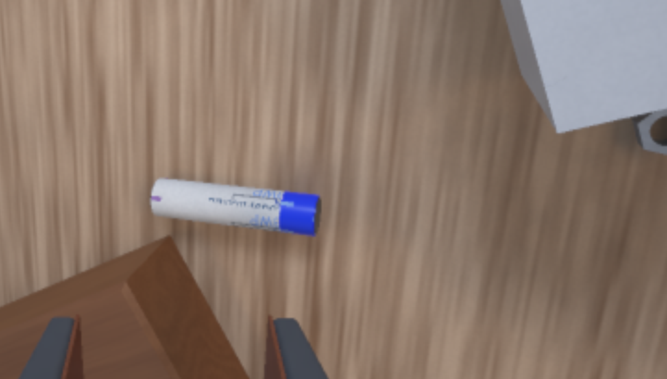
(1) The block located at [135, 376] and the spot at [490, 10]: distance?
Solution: Close to 4.7 inches.
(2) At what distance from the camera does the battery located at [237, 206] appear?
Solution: 6.5 inches from the camera.
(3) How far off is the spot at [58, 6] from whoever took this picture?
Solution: That's 6.4 inches.
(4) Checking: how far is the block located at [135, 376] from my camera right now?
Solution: Approximately 6.3 inches.
